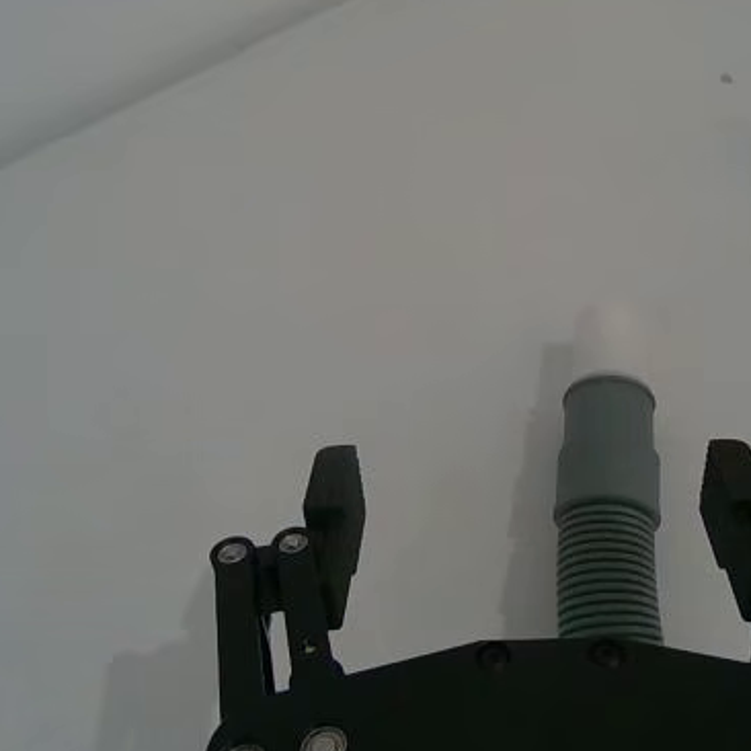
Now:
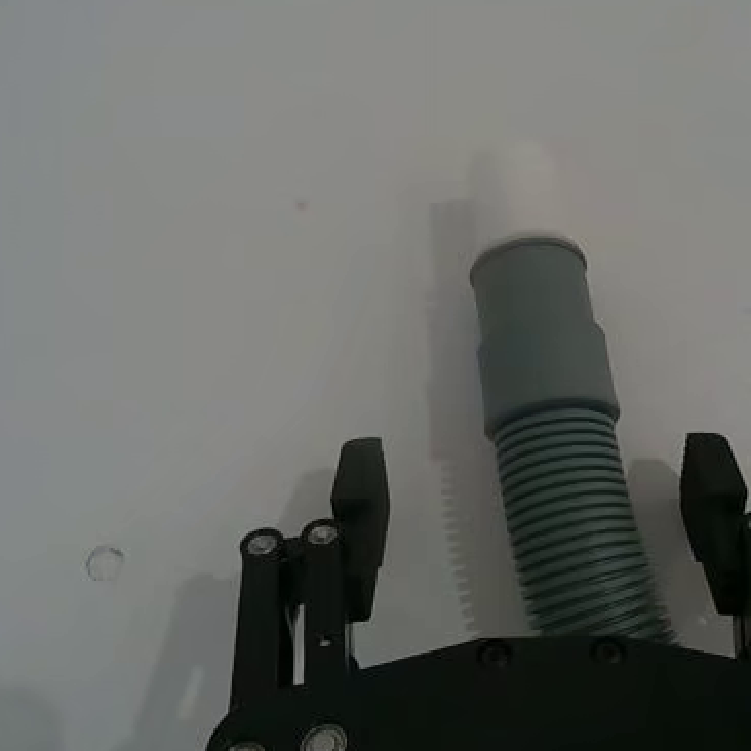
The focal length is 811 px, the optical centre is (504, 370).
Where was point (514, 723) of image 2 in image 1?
on the gripper
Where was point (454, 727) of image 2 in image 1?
on the gripper
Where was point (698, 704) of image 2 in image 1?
on the gripper
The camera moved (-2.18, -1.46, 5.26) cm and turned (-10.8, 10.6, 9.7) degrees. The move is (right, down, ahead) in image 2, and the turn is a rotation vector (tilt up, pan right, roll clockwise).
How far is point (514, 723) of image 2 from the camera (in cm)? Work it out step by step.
Match in image 1: it moves with the camera, so can't triangulate
Depth by eye: about 10.6 cm
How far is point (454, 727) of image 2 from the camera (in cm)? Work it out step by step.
Match in image 1: it moves with the camera, so can't triangulate
Depth by eye: about 10.7 cm
